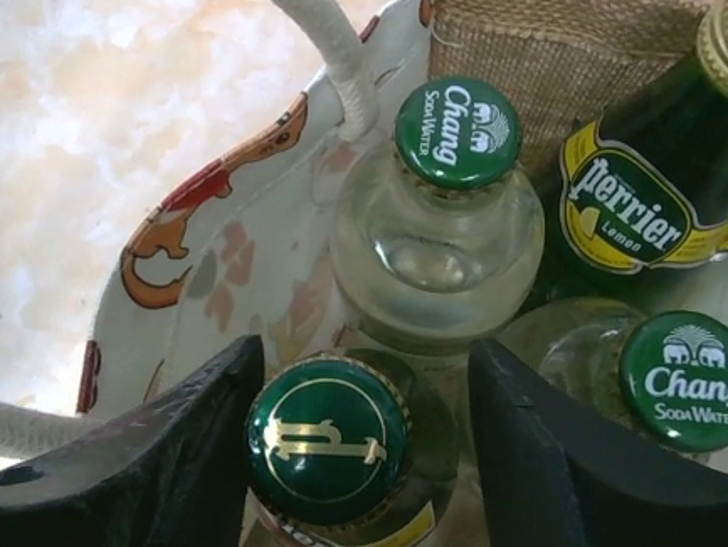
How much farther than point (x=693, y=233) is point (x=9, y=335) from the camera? 0.123 meters.
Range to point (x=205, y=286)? 0.188 meters.
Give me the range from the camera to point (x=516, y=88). 0.226 meters.
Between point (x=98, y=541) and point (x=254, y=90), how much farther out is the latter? 0.268 meters.
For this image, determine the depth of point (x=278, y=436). 0.100 meters.
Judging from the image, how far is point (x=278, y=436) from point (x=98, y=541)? 0.036 meters.
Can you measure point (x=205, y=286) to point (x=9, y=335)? 0.161 meters.
